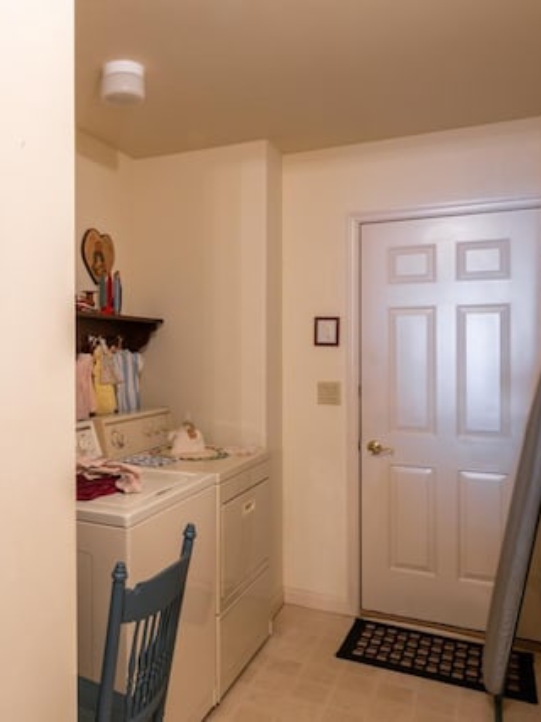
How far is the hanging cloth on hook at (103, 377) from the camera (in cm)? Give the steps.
Opposite edges: (101, 339), (106, 415)
Physical size ≈ 36.6 cm
Size in the image = √((106 - 101)² + (415 - 339)²) = 76 px
Focal length ≈ 600 px
Distance = focal length · physical size / size in the image = 600 · 36.6 / 76 = 288.9 cm
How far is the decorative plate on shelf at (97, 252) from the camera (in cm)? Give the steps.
Opposite edges: (96, 228), (96, 284)
Physical size ≈ 28.3 cm
Size in the image = 284 - 228 = 56 px
Distance = focal length · physical size / size in the image = 600 · 28.3 / 56 = 303.2 cm
